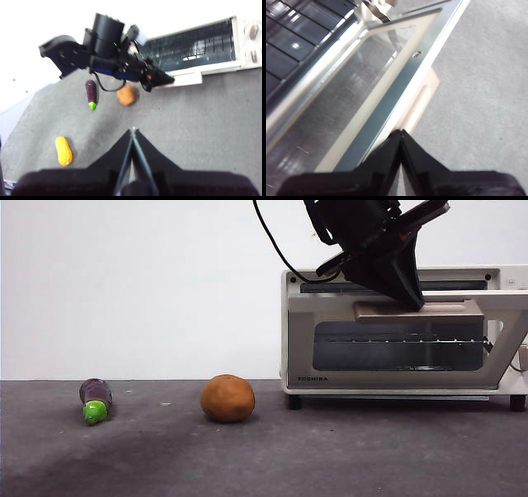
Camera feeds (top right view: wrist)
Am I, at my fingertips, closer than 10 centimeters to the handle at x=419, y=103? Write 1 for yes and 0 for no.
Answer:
1
